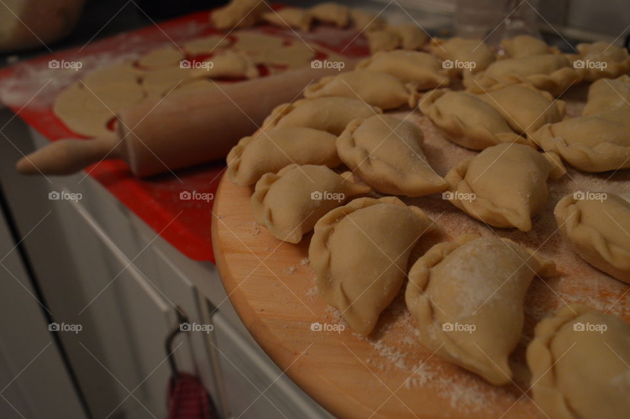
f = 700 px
Is the wooden rolling pin more in the foreground than the dumpling near (473, 301)?
A. Yes
B. No

B

Is the rolling pin handle more in the foreground than the spot at pixel (264, 196)?
A. Yes
B. No

B

Is the metal hook more in the foreground than the spot at pixel (304, 343)?
A. No
B. Yes

A

Is the spot at pixel (388, 145) more in the foreground than the spot at pixel (17, 242)?
A. No
B. Yes

B

Distance from the wooden rolling pin near (177, 128) to the spot at pixel (264, 196)?
A. 149 mm
B. 87 mm

A

